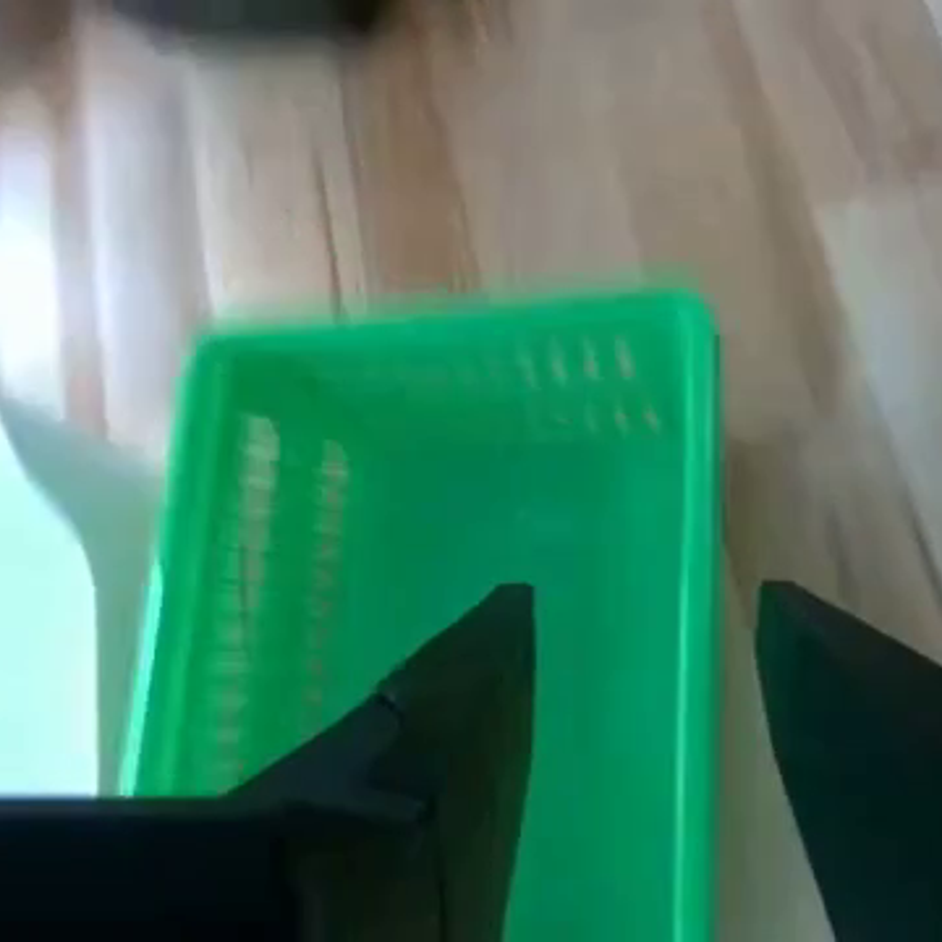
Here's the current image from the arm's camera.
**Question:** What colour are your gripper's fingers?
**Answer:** Black

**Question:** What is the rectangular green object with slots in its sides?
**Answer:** It is a plastic basket.

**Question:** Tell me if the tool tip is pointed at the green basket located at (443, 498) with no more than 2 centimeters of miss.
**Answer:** Nope

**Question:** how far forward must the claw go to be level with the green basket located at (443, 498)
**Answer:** 11.6 centimeters

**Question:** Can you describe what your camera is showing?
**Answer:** An empty green plastic basket sits on a wood-patterned surface, with the dark fingers of my gripper in front of it.

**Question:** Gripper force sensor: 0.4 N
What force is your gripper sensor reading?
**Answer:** My gripper force sensor reads 0.4 N.

